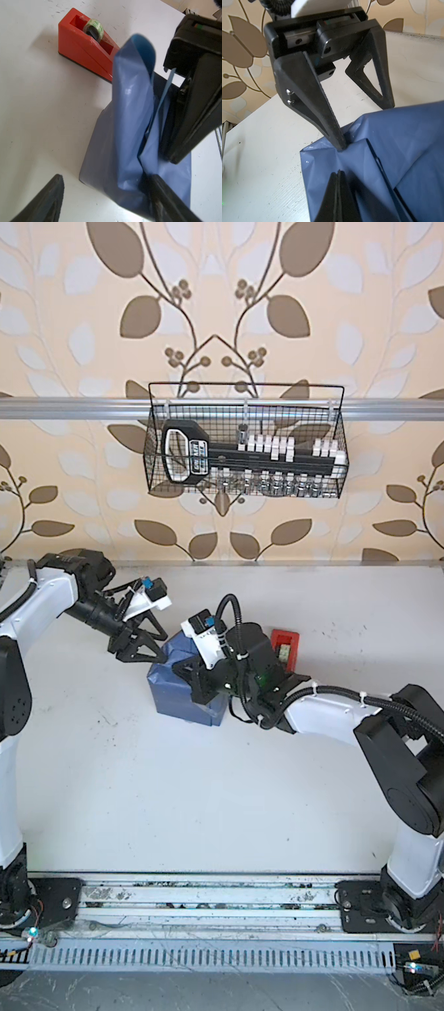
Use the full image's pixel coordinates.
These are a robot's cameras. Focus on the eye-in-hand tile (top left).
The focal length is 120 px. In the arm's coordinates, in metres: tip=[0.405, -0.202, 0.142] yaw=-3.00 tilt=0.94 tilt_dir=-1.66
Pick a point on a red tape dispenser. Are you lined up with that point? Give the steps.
Red tape dispenser: at (85, 44)
Going straight down, the gripper lands at: (86, 176)
Gap right in the image ≈ -0.021 m
Gap up in the image ≈ 0.205 m
Image right, in the arm's axes = (cos(yaw), sin(yaw)) = (cos(-3.00), sin(-3.00)) = (-0.990, -0.141)
Image up, in the arm's axes = (-sin(yaw), cos(yaw)) = (0.141, -0.990)
Move = gap right * image right + gap up * image up = -0.021 * (-0.990, -0.141) + 0.205 * (0.141, -0.990) = (0.050, -0.200) m
Goal = tip + move = (0.405, -0.202) + (0.050, -0.200) = (0.455, -0.402) m
Length of the move = sqrt(0.050^2 + (-0.200)^2) = 0.206 m
Lined up (within 0.02 m)? 0.206 >= 0.02, so no
